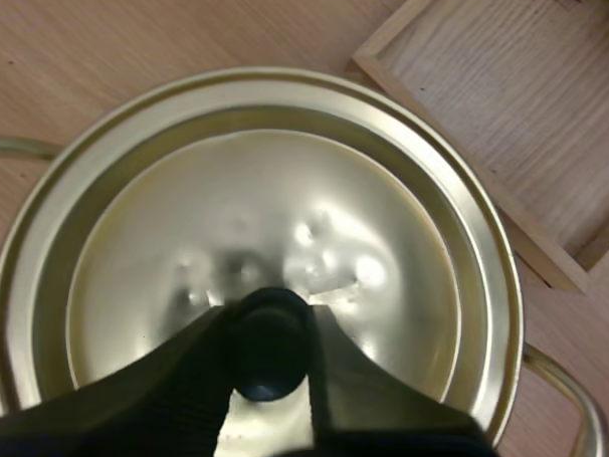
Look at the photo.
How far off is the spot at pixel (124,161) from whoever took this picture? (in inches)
5.0 inches

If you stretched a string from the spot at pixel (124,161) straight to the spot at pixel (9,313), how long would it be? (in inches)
2.3 inches

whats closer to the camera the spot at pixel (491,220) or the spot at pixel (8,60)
the spot at pixel (491,220)

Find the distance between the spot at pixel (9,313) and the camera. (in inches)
4.8 inches

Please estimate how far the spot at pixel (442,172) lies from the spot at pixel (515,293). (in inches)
1.9 inches

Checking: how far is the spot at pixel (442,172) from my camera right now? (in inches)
5.1 inches

